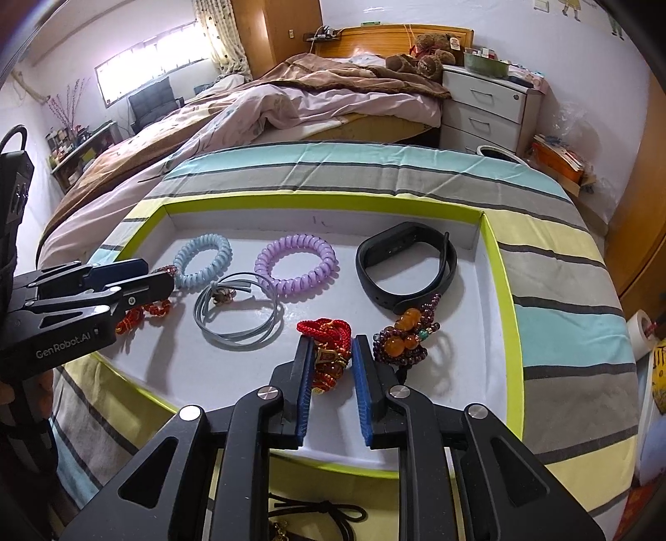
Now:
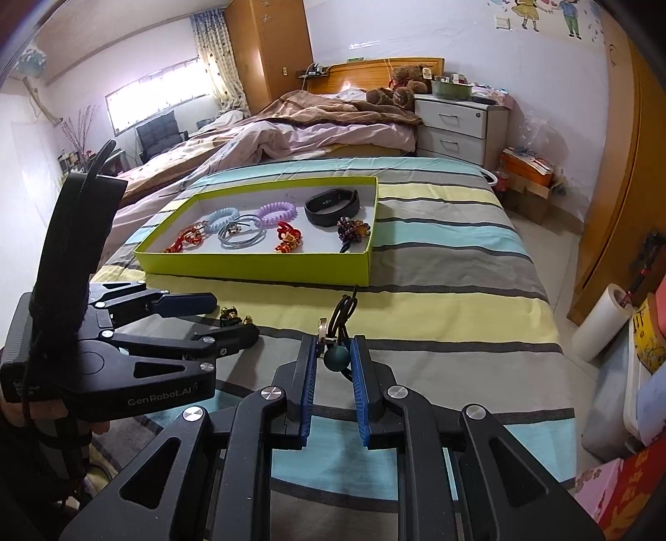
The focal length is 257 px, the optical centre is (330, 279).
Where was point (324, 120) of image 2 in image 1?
[340, 86]
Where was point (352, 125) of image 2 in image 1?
[373, 92]
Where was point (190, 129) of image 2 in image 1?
[187, 95]
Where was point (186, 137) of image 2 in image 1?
[182, 104]
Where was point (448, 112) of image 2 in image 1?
[482, 90]
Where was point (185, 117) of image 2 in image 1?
[181, 83]
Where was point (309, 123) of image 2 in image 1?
[322, 88]
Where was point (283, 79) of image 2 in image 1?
[289, 42]
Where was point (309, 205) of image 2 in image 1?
[365, 258]
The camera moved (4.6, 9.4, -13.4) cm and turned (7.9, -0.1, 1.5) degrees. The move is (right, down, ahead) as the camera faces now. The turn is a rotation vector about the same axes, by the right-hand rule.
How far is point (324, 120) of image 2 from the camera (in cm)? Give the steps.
In image 1: (340, 86)
Lens distortion: too large to triangulate
Estimated depth ≈ 97.9 cm
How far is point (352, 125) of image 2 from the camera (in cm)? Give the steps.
In image 1: (373, 92)
Lens distortion: too large to triangulate
Estimated depth ≈ 100.6 cm
